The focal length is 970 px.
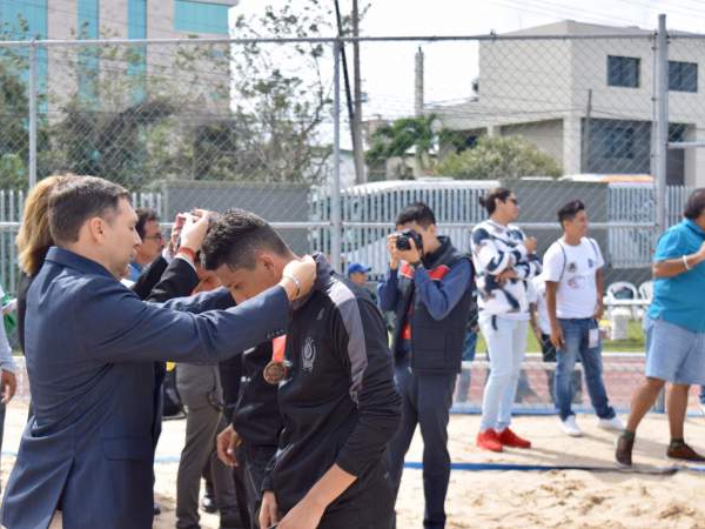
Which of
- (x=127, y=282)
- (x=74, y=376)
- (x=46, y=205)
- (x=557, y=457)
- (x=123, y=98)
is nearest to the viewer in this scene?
(x=74, y=376)

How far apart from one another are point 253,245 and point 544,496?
403 cm

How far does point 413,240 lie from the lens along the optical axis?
5676mm

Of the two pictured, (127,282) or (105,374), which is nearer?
(105,374)

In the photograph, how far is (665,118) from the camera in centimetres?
764

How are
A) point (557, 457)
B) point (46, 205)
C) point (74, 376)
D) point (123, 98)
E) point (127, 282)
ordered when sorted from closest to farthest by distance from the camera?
point (74, 376) → point (46, 205) → point (127, 282) → point (557, 457) → point (123, 98)

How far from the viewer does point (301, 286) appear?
276 centimetres

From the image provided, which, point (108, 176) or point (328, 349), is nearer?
point (328, 349)

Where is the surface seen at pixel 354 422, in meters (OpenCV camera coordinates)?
(0.01, 0.48, 2.92)

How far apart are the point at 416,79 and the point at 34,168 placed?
3.34 m

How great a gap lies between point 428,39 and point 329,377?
507cm

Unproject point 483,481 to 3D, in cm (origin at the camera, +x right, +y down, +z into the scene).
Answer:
(91, 150, 677)

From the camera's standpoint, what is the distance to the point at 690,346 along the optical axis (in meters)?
6.68

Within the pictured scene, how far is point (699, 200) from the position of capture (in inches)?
178

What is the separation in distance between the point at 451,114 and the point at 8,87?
505cm

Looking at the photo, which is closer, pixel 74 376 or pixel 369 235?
pixel 74 376

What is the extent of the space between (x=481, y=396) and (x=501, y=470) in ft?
11.4

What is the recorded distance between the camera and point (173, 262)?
3561 millimetres

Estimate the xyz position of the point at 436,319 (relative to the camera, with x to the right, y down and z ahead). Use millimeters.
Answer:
(489, 319, 5678)

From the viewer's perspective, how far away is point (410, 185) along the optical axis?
10913 millimetres

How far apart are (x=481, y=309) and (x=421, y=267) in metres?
1.97

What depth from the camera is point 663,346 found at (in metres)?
6.76

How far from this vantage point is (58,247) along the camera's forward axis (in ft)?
9.23
